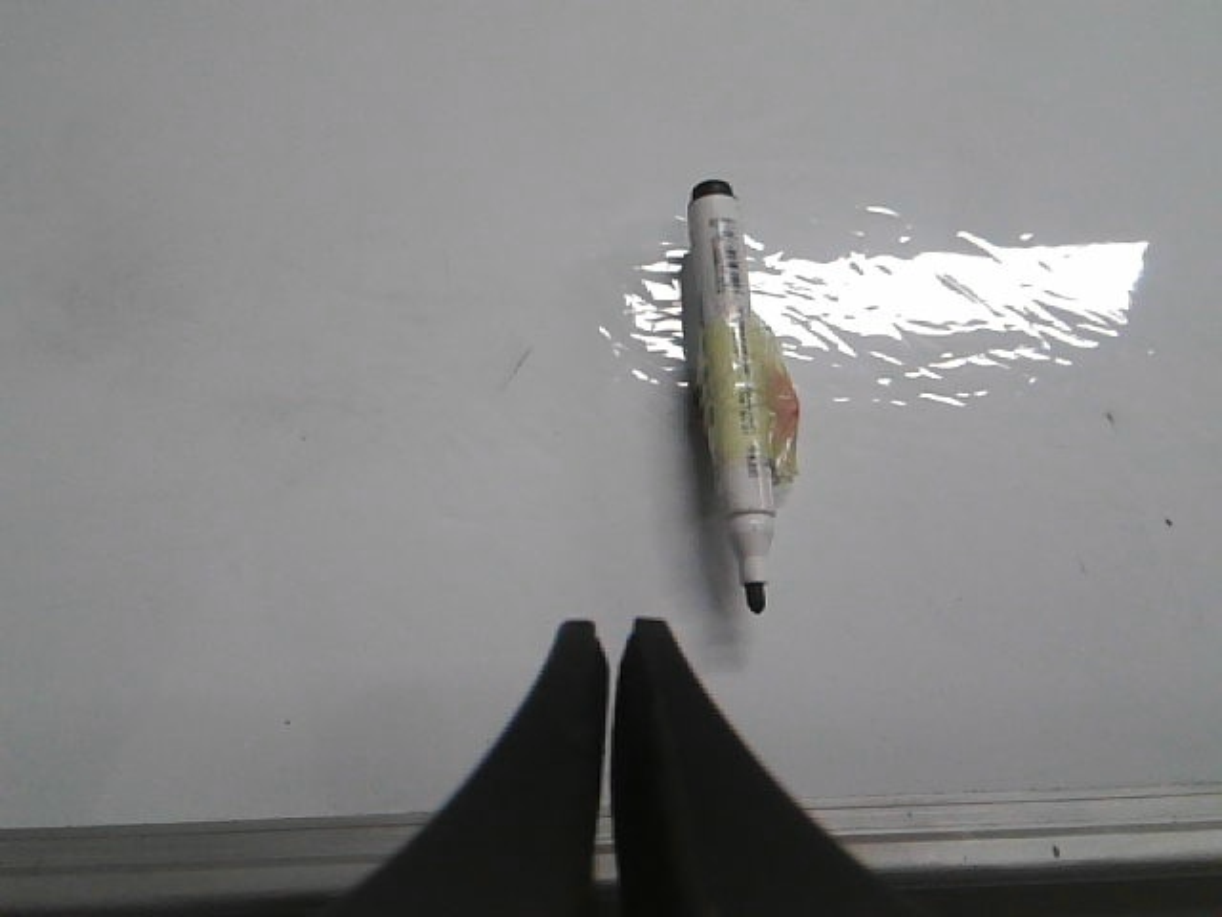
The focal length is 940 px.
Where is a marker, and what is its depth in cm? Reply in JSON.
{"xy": [715, 272], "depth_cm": 27.1}
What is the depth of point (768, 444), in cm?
25.9
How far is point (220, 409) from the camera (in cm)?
28.8
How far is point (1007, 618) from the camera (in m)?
0.27
